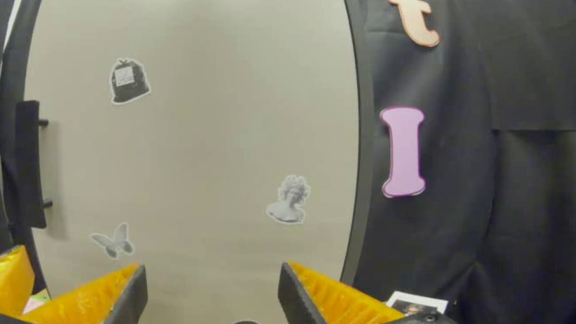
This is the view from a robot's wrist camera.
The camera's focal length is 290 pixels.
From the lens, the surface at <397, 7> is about 26 in away.
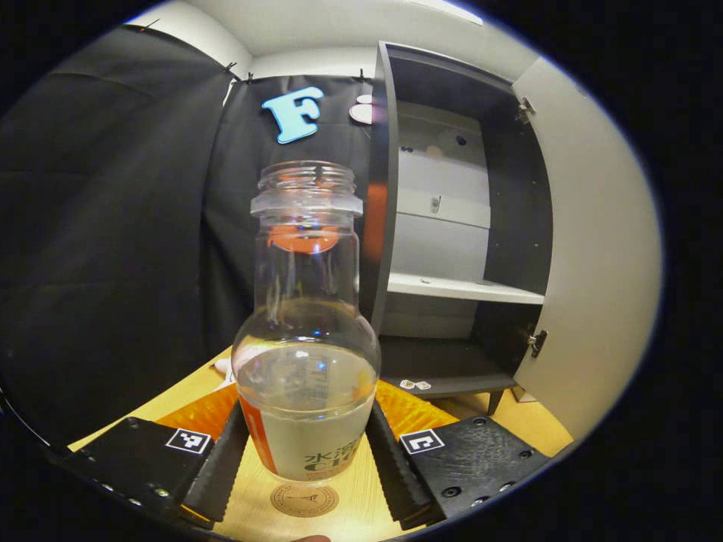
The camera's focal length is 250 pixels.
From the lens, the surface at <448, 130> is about 22 in away.
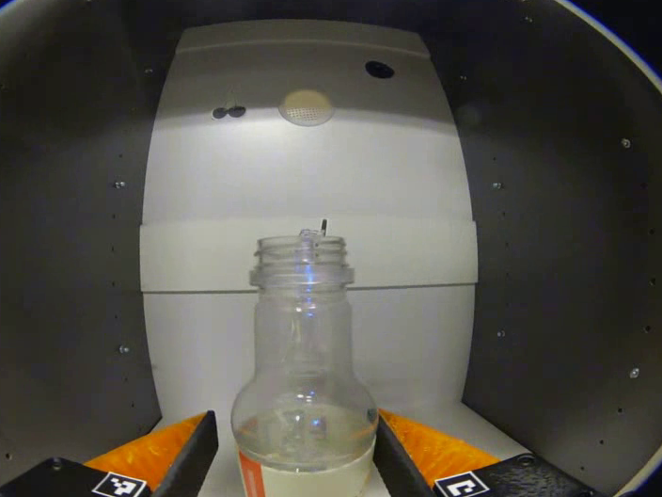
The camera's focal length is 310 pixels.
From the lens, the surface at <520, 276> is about 8 in away.
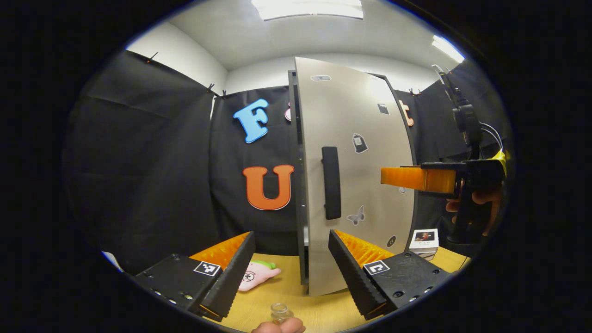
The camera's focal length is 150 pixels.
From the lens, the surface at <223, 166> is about 33 in away.
